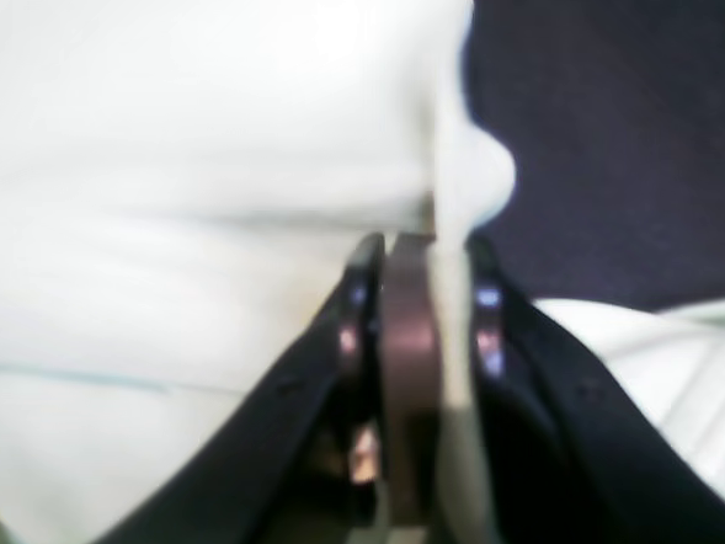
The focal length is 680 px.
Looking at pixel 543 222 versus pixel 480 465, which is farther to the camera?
pixel 543 222

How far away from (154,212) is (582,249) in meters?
0.10

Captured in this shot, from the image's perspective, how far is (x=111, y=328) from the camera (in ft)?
0.50

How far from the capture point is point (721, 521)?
0.06 metres

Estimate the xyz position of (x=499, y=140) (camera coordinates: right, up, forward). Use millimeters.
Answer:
(32, 30, 155)

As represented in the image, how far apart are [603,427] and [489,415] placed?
0.02 meters

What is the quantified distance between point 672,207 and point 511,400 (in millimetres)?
83

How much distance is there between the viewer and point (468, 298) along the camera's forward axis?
98 mm

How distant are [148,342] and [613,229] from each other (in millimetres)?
105

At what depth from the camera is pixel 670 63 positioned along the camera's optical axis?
147mm

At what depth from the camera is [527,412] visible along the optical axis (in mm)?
81

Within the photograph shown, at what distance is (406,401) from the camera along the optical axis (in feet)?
0.31

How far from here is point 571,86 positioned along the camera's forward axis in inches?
5.99

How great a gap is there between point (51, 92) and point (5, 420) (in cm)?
7.6

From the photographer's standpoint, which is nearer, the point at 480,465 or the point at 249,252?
the point at 480,465

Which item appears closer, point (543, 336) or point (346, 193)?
point (543, 336)

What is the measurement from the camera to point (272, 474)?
0.07 metres

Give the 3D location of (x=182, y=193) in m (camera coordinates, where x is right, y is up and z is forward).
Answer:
(-0.039, 0.017, 0.156)

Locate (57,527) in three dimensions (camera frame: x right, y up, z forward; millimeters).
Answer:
(-69, -58, 156)

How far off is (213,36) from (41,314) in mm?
72

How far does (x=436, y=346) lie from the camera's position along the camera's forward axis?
0.306 ft
